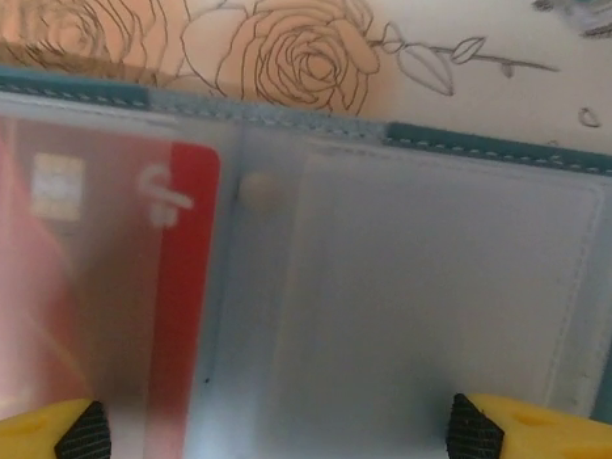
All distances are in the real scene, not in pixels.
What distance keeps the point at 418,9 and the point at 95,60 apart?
5.8 cm

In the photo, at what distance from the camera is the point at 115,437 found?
0.090 meters

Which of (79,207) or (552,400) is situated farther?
(552,400)

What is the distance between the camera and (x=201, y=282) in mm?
88

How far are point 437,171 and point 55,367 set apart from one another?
76 millimetres

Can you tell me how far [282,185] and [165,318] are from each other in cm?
3.1

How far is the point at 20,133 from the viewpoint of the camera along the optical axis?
81 millimetres

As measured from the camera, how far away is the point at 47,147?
81mm

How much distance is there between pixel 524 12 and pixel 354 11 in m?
0.030

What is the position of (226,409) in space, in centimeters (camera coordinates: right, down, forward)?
(-1.4, 3.2, 9.1)

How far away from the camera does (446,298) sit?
0.311 feet

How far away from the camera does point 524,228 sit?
0.095 m

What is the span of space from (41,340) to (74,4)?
60 millimetres

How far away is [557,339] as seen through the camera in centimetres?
10.1

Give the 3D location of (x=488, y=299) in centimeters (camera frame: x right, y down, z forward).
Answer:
(3.3, 1.3, 9.7)

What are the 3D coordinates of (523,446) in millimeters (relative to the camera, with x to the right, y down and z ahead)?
(30, 30, 72)

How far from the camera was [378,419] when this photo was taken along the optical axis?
0.096 m

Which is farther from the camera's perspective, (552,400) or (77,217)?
(552,400)

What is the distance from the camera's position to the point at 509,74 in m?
0.093
